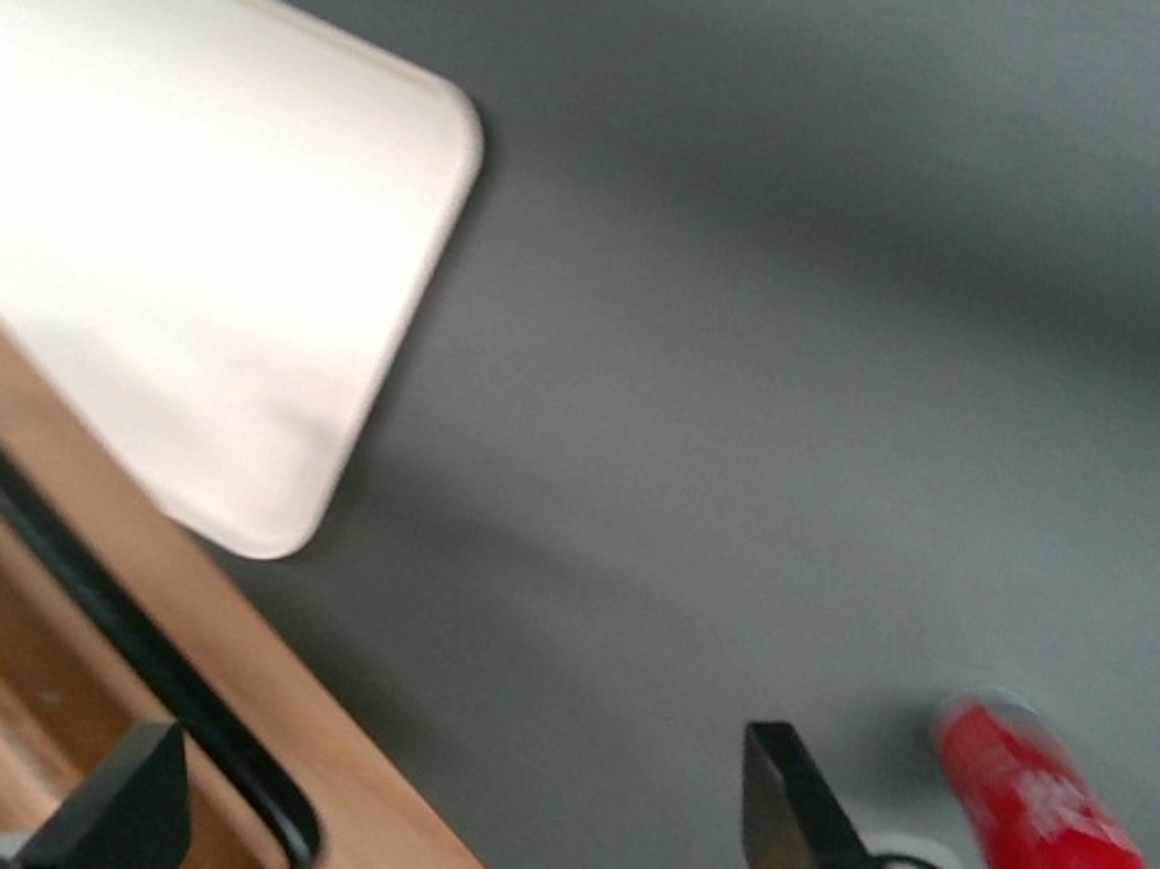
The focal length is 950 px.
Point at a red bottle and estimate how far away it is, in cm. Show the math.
Location: (1033, 811)
Endpoints: (974, 829), (1084, 780)
Size in the image = sqrt((1084 - 974)**2 + (829 - 780)**2) = 120 px
True size ~ 5.0 cm
Depth = focal length * true size / size in the image = 950 * 5.0 / 120 = 39.6 cm
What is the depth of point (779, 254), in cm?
44.3
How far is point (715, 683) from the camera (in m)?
0.479
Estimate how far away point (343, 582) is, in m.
0.512
